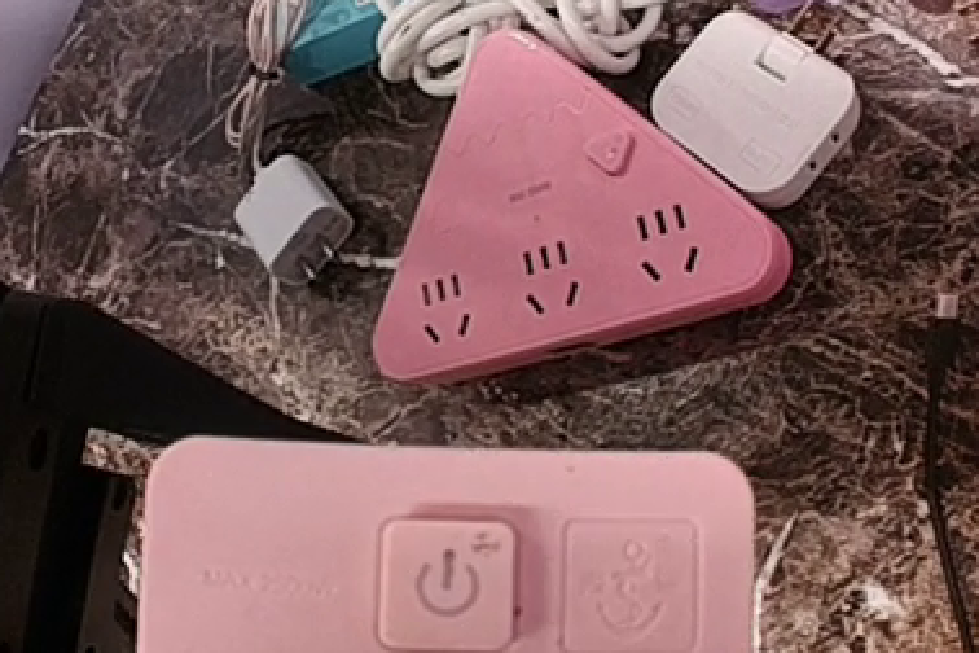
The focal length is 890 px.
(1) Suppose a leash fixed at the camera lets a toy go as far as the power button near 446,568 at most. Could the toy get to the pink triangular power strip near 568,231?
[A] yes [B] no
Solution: B
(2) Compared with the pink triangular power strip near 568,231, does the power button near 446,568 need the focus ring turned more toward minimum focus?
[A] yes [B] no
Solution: A
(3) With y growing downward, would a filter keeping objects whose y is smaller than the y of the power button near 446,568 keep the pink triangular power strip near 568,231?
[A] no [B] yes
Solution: B
